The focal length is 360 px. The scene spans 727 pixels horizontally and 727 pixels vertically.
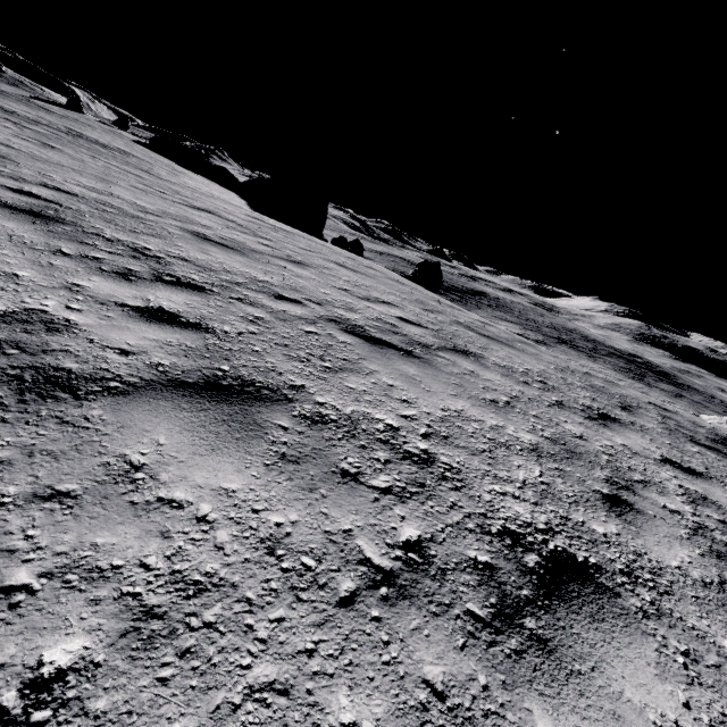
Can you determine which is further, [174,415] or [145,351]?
[145,351]

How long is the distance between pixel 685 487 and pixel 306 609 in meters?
4.28

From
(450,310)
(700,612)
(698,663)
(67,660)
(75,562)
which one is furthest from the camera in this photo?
(450,310)

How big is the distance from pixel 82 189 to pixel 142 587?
810cm

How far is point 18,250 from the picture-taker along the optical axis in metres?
3.23

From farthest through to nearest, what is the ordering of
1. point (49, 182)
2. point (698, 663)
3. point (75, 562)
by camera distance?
point (49, 182), point (698, 663), point (75, 562)

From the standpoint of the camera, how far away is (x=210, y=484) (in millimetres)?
1643

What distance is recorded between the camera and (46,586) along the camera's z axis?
3.57ft

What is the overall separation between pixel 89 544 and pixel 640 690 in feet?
7.14

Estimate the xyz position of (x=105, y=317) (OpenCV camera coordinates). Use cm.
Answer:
(-191, -34, 268)

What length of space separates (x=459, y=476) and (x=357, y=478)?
2.57 ft

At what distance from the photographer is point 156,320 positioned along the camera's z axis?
9.60 ft

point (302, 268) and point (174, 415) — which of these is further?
point (302, 268)

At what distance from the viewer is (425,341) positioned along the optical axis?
5.45 meters

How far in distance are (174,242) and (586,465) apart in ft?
19.9

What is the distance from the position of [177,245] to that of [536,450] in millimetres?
5438

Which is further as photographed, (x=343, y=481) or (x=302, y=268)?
(x=302, y=268)

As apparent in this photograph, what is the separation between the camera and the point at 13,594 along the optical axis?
41.1 inches

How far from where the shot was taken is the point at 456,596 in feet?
5.12

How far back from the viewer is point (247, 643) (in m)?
1.14

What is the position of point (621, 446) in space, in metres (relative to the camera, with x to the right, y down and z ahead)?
(2.99, 0.96, 4.20)

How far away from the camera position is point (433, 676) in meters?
1.24

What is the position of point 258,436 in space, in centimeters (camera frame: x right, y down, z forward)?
(-60, 42, 206)
